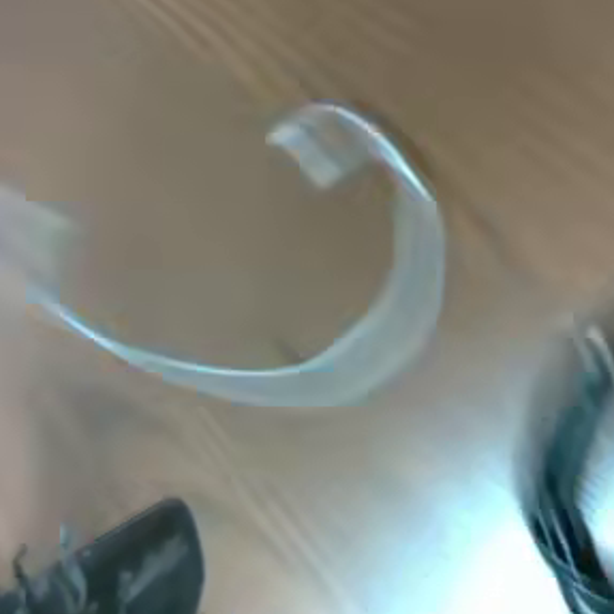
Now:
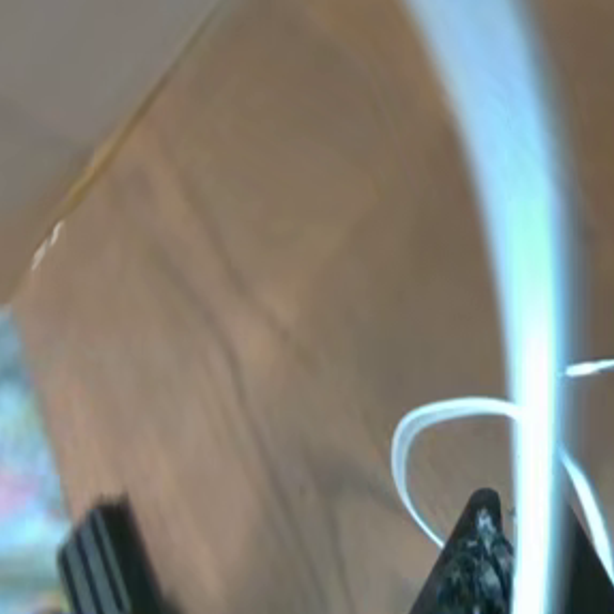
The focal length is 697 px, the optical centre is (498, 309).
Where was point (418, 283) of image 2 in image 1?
[153, 200]
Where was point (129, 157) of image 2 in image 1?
out of view
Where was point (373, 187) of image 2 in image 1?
[99, 107]
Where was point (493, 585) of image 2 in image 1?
on the gripper
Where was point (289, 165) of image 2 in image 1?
[17, 100]
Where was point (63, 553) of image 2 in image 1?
out of view
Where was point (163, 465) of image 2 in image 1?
out of view
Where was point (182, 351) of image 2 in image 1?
out of view
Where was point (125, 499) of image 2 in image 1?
out of view
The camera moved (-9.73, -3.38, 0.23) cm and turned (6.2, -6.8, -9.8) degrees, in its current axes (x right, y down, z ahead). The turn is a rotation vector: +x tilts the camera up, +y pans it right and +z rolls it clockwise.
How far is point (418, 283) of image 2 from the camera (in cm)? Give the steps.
Match in image 1: (153, 200)
Lens distortion: small
Corrected for the turn = (153, 200) rotated by (-6.2, 6.8, 9.8) degrees = (270, 233)
Shift in x = 270 - 418 = -148 px
Pixels from centre = 270 - 498 = -228 px
Depth = (focal length * move right - pixels from centre * move ahead) / shift = (697 * (-9.73) - (-228) * 0.23) / (-148) = (-6781.81 - (-52.44)) / (-148) = -6729.37 / (-148) = 45.5 cm
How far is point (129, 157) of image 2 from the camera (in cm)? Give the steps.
Match in image 1: out of view, so can't triangulate
Depth by eye ≈ 71.2 cm
